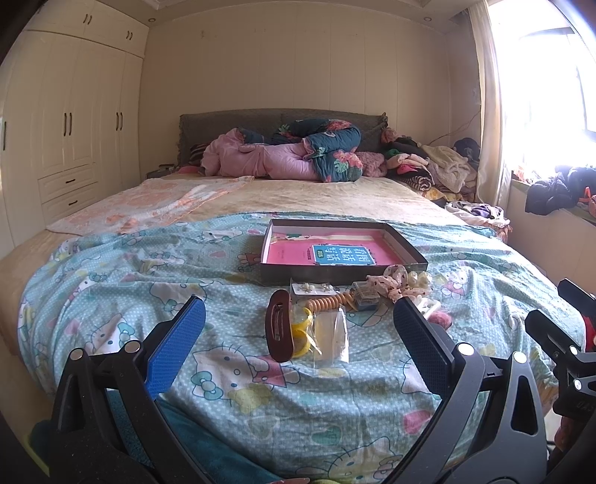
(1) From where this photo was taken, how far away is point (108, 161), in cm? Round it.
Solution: Close to 177 cm.
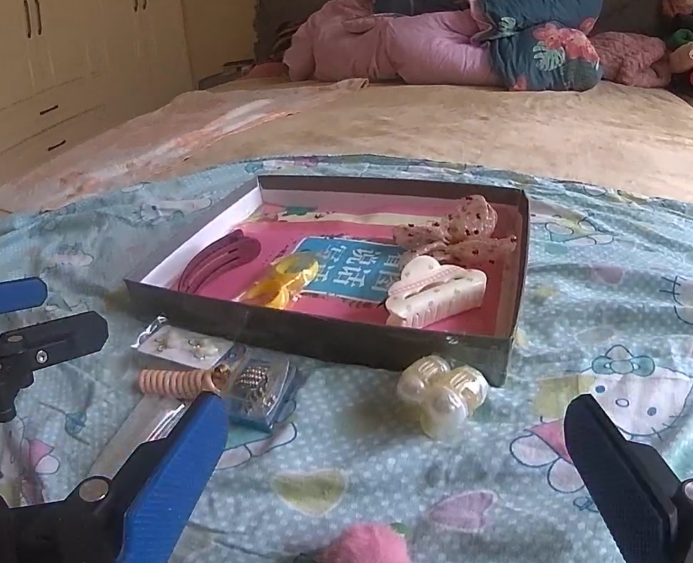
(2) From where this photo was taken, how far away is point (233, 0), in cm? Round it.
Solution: Close to 232 cm.
